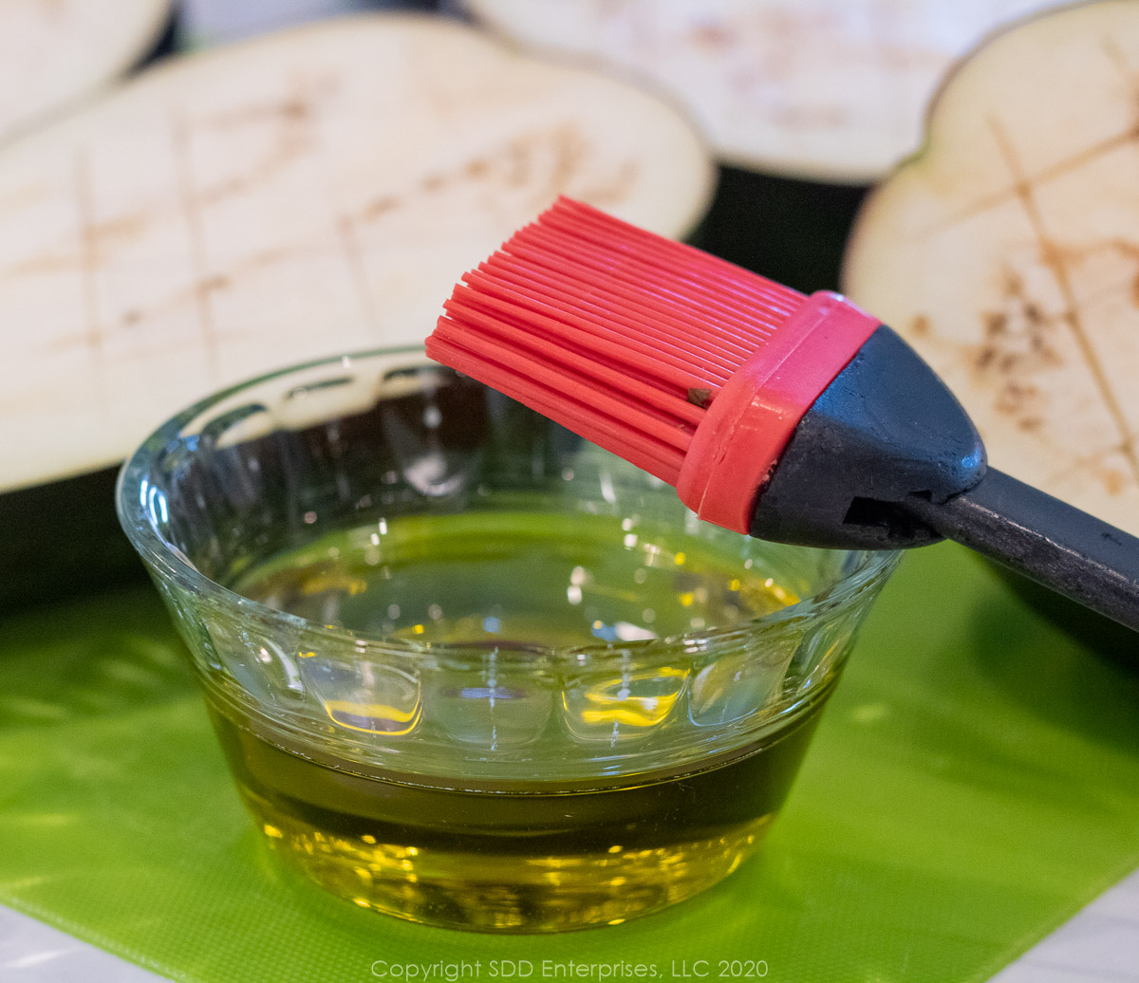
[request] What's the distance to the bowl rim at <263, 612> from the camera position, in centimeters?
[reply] The bowl rim at <263, 612> sits about 22.7 centimeters away.
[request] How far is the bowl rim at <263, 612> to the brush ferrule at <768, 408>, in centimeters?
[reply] About 6.8 centimeters, straight-line.
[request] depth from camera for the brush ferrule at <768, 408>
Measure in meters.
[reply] Close to 0.225 meters.
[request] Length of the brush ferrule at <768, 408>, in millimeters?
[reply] Roughly 33 millimeters.
